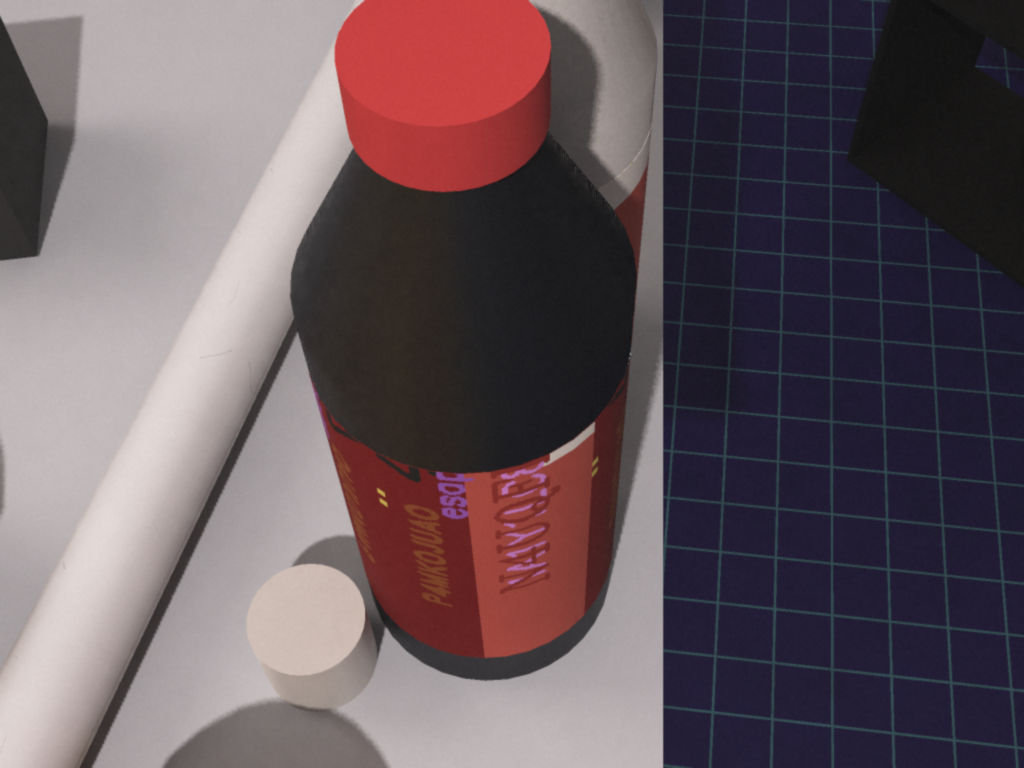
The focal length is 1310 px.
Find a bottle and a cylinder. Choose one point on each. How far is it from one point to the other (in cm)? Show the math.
Bottle: at (468, 338), depth: about 20.0 cm
Cylinder: at (312, 637), depth: about 28.9 cm
Difference across the image: about 7.3 cm
Depth difference = 28.9 - 20.0 = 8.9 cm
Distance = sqrt(difference across the image^2 + depth difference^2) = sqrt(7.3^2 + 8.9^2) = 11.5 cm
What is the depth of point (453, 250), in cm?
19.3
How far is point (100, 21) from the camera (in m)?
0.433
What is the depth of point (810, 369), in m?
1.463
